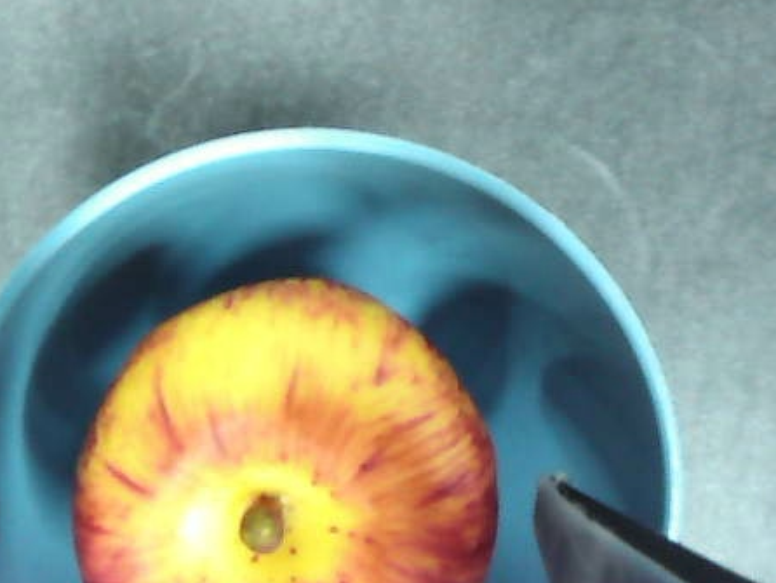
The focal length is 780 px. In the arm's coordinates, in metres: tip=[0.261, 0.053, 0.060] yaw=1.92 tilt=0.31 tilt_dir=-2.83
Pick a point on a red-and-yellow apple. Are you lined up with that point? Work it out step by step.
Red-and-yellow apple: at (287, 524)
Going straight down, the gripper lands at: (274, 496)
Offset right in the image ≈ 0.002 m
Offset up in the image ≈ -0.002 m
Image right, in the arm's axes = (cos(yaw), sin(yaw)) = (cos(1.92), sin(1.92)) = (-0.342, 0.940)
Image up, in the arm's axes = (-sin(yaw), cos(yaw)) = (-0.940, -0.342)
Move = offset right × image right + offset up × image up = 0.002 × (-0.342, 0.940) + (-0.002) × (-0.940, -0.342) = (0.001, 0.003) m
Goal = tip + move = (0.261, 0.053) + (0.001, 0.003) = (0.262, 0.056) m
Length of the move = √(0.001² + 0.003²) = 0.003 m
Lined up (within 0.02 m)? 0.003 < 0.02, so yes
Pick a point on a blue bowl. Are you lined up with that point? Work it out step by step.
Blue bowl: at (540, 368)
Going straight down, the gripper lands at: (274, 496)
Offset right in the image ≈ 0.053 m
Offset up in the image ≈ 0.020 m
Image right, in the arm's axes = (cos(yaw), sin(yaw)) = (cos(1.92), sin(1.92)) = (-0.342, 0.940)
Image up, in the arm's axes = (-sin(yaw), cos(yaw)) = (-0.940, -0.342)
Move = offset right × image right + offset up × image up = 0.053 × (-0.342, 0.940) + 0.020 × (-0.940, -0.342) = (-0.037, 0.043) m
Goal = tip + move = (0.261, 0.053) + (-0.037, 0.043) = (0.224, 0.096) m
Length of the move = √((-0.037)² + 0.043²) = 0.057 m
Lined up (within 0.02 m)? 0.057 ≥ 0.02, so no
